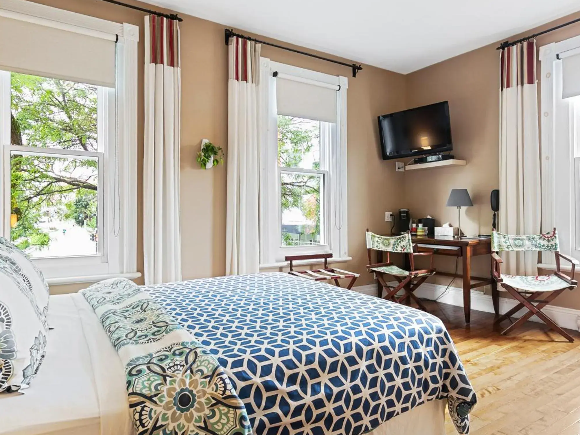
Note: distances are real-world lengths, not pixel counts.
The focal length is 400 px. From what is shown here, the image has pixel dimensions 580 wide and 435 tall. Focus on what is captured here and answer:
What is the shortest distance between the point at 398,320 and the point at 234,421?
2.89ft

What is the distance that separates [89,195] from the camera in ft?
10.4

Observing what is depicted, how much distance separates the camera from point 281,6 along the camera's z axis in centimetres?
348

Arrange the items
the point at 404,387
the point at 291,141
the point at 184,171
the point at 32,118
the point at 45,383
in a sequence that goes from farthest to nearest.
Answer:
the point at 291,141 > the point at 184,171 > the point at 32,118 > the point at 404,387 > the point at 45,383

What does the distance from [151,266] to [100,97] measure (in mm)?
1435

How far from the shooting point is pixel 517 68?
395cm

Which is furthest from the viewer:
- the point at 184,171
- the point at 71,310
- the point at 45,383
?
the point at 184,171

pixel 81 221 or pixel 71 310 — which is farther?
pixel 81 221

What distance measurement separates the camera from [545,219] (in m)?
3.80

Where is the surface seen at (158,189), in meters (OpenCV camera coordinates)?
(-1.08, -0.23, 3.28)

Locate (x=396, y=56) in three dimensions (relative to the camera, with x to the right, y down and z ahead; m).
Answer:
(1.20, -1.82, 4.63)

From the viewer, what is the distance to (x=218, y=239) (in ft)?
12.2

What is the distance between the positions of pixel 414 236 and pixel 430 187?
2.20 feet

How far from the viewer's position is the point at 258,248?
389 centimetres

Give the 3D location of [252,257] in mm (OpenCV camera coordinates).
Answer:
(-355, 380, 3813)

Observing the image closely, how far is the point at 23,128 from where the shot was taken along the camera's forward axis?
294 centimetres

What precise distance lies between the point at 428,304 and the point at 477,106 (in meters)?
2.21

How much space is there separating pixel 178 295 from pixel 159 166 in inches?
61.7

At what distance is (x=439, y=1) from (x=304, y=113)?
1577 mm

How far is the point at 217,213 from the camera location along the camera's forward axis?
12.2 ft

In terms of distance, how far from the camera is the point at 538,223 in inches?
150

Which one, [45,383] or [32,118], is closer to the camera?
[45,383]

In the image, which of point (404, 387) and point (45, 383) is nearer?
point (45, 383)
